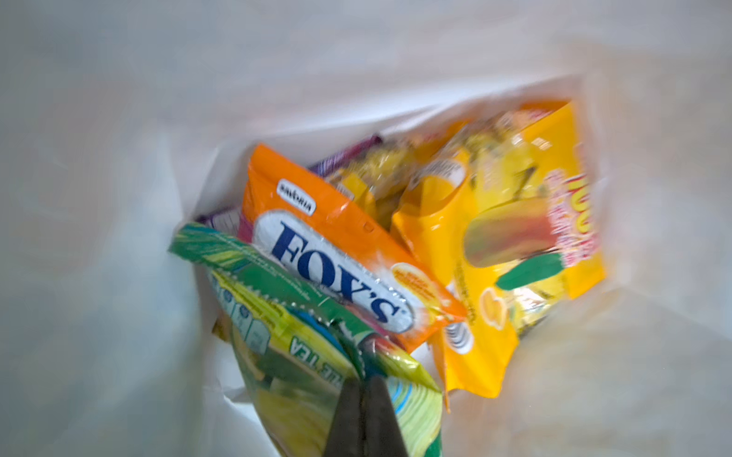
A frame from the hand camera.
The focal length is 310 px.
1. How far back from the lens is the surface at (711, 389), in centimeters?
Its depth is about 17.5 cm.
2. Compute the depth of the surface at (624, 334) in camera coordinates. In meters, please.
The depth is 0.216 m.
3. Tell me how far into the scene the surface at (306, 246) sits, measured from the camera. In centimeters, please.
Estimated at 16.4 cm.
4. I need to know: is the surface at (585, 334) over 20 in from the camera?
Nope
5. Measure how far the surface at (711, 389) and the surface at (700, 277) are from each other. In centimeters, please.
~5.8 cm
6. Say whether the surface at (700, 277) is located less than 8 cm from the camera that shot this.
Nope
